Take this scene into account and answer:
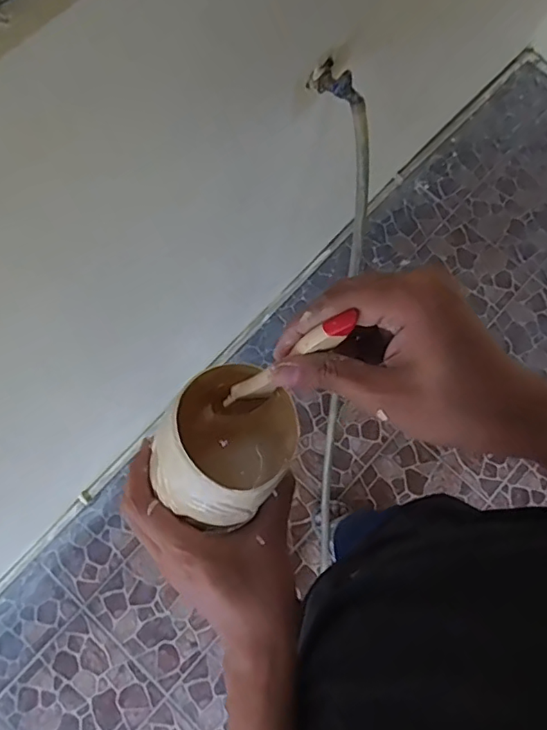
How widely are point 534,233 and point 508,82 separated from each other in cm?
50.6

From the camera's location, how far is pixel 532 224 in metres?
1.61

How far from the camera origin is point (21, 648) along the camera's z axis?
1.35m

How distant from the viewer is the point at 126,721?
4.315 feet

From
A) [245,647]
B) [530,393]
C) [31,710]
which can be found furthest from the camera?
[31,710]

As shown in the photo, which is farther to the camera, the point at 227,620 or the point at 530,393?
the point at 227,620

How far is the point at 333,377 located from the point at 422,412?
0.05 m

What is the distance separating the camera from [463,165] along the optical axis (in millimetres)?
1654

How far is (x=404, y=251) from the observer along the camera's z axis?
1.58 metres

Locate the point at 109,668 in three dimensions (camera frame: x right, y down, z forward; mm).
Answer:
(-404, 744, 1340)

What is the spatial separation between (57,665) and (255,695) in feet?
4.06

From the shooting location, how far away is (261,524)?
1.228 feet

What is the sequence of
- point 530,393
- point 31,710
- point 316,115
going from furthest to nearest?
point 31,710
point 316,115
point 530,393

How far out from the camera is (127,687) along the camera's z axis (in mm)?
1331

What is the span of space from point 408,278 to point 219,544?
0.696 feet

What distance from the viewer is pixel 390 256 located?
1.58 metres

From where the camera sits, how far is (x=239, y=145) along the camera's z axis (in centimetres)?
90.0

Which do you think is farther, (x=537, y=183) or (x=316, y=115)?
(x=537, y=183)

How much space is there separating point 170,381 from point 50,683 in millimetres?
787

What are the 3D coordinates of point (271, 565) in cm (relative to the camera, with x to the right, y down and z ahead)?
(-0.1, 13.6, 36.9)

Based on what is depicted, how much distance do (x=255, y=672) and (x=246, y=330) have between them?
1.15m

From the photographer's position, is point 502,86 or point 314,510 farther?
point 502,86

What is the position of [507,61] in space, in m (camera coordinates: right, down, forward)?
(0.718, -0.927, 1.670)
